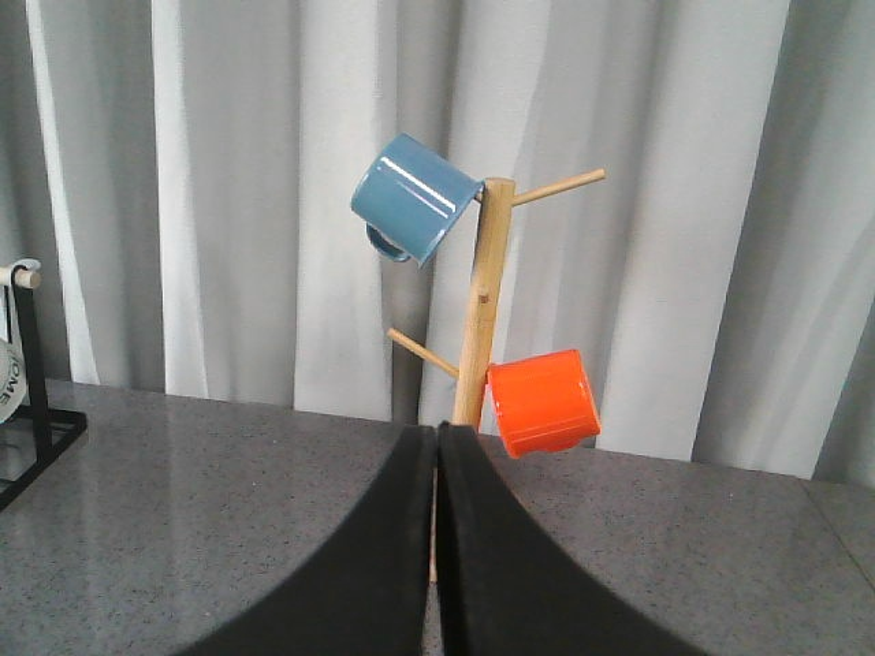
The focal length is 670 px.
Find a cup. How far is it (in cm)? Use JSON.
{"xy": [412, 197], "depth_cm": 44.2}
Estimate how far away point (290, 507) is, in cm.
56.3
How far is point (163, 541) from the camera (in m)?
0.51
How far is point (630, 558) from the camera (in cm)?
54.7
